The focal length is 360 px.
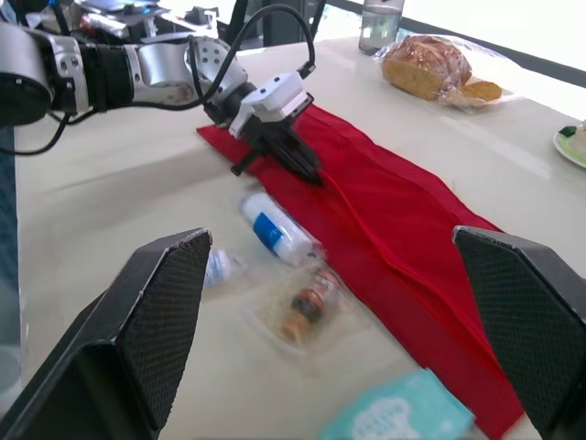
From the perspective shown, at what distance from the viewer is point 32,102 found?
0.977 ft

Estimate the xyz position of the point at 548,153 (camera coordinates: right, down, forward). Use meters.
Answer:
(0.373, -0.096, 0.527)

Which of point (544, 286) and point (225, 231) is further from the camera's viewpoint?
point (225, 231)

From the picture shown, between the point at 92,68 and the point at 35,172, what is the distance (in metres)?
0.173

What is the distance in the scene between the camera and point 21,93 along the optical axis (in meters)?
0.288

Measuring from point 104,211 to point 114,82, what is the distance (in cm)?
13.1

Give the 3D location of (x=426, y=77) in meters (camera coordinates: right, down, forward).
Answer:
(0.226, -0.243, 0.621)

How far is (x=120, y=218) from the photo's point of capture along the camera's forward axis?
373mm

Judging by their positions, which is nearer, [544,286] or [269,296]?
[544,286]

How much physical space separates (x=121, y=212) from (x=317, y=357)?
0.830ft

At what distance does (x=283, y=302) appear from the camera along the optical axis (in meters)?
0.305

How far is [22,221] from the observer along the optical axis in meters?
0.364

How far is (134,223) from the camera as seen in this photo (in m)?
0.369

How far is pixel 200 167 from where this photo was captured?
44.7cm

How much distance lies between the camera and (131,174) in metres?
0.429

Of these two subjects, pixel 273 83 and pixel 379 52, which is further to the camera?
pixel 379 52

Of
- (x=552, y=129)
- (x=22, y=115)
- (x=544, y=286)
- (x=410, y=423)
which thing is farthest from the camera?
(x=552, y=129)

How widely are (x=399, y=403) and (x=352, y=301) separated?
0.325 feet

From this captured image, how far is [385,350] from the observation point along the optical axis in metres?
0.279

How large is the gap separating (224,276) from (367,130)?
0.343 meters

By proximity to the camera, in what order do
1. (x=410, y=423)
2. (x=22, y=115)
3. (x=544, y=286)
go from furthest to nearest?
(x=22, y=115) → (x=410, y=423) → (x=544, y=286)

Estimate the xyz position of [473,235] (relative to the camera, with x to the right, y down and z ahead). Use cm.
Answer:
(4.7, 0.4, 9.4)

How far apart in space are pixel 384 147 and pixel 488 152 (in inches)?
6.00
